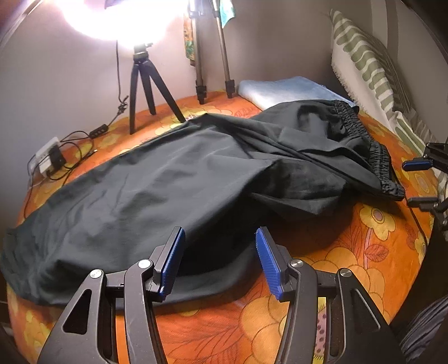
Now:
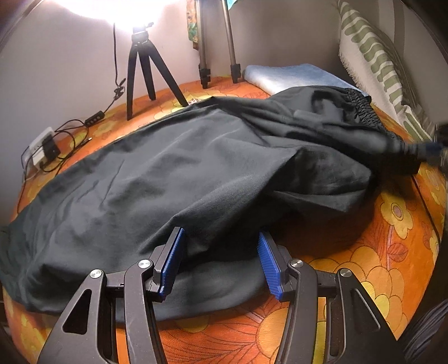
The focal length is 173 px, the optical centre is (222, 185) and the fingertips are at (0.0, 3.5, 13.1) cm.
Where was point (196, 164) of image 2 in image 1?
[192, 176]
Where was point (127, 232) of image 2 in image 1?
[136, 234]
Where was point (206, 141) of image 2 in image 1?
[201, 156]
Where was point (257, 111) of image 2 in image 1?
[245, 130]
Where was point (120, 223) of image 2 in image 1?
[129, 227]
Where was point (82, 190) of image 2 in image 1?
[92, 198]
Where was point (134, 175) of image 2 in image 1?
[140, 187]
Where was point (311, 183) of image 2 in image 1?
[286, 189]
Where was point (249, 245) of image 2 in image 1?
[237, 243]
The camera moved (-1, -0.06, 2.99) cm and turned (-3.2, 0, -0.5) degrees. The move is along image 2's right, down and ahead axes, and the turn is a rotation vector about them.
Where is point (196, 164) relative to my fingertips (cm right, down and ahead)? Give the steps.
Match in image 1: (192, 176)
Lens distortion: small
With the camera's turn undone = (192, 176) rotated by (3.2, 0, 0.5) degrees = (192, 166)
Disparity in x = 192 - 196 = -4 px, too small to triangulate
Estimated depth ≈ 14.9 cm
Right of the camera = (x - centre x) * depth / focal length = (196 - 222) * 14.9 / 173 = -2.2 cm
Down from the camera = (y - centre y) * depth / focal length = (164 - 185) * 14.9 / 173 = -1.8 cm
Offset = (right, down, depth) - fingertips = (-2.2, -1.8, 14.9) - (0.0, 3.5, 13.1) = (-2.2, -5.3, 1.8) cm
Is that point where the fingertips would close? no
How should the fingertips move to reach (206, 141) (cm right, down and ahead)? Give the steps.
Match in image 1: (201, 156)
Lens distortion: small
With the camera's turn undone = (201, 156) rotated by (3.2, 0, 0.5) degrees = (201, 146)
Disparity in x = 201 - 206 = -5 px, too small to triangulate
Estimated depth ≈ 16.9 cm
Right of the camera = (x - centre x) * depth / focal length = (206 - 222) * 16.9 / 173 = -1.6 cm
Down from the camera = (y - centre y) * depth / focal length = (141 - 185) * 16.9 / 173 = -4.3 cm
Offset = (right, down, depth) - fingertips = (-1.6, -4.3, 16.9) - (0.0, 3.5, 13.1) = (-1.6, -7.8, 3.8) cm
Is that point where the fingertips would close? no
